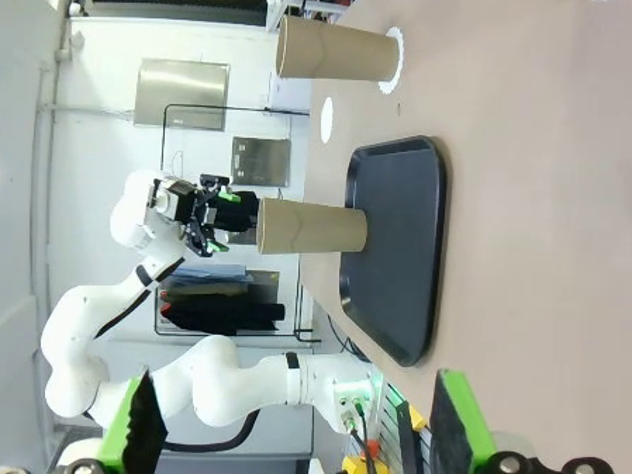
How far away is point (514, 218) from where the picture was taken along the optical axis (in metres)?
0.400

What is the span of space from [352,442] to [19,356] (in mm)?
3296

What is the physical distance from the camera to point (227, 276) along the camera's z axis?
13.831 ft

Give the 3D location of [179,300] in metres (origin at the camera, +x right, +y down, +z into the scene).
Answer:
(-1.138, 0.530, 4.141)

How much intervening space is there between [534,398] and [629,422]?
3.97 inches

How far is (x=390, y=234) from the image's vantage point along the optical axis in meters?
0.664

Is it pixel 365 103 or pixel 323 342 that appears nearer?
pixel 365 103

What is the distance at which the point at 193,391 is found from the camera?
1006 mm

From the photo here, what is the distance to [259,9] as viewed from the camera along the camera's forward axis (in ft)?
14.337

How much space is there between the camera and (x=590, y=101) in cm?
30.8

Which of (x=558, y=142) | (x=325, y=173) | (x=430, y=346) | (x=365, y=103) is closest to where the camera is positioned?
(x=558, y=142)

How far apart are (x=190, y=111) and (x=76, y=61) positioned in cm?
116.6

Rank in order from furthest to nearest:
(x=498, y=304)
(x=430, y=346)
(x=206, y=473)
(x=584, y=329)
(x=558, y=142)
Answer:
1. (x=206, y=473)
2. (x=430, y=346)
3. (x=498, y=304)
4. (x=558, y=142)
5. (x=584, y=329)

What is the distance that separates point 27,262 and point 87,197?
0.779m

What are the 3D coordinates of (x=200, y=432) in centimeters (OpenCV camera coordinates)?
(-102.9, 176.8, 429.8)

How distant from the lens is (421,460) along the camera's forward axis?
82.7cm

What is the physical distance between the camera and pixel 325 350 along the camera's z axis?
4147mm

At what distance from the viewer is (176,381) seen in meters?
1.011

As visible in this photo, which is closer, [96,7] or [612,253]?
[612,253]

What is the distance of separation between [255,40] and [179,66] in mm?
726

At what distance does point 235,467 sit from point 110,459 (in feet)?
17.477

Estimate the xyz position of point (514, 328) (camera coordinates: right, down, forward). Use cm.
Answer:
(16.2, 7.4, 39.0)

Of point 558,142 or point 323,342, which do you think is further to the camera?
point 323,342
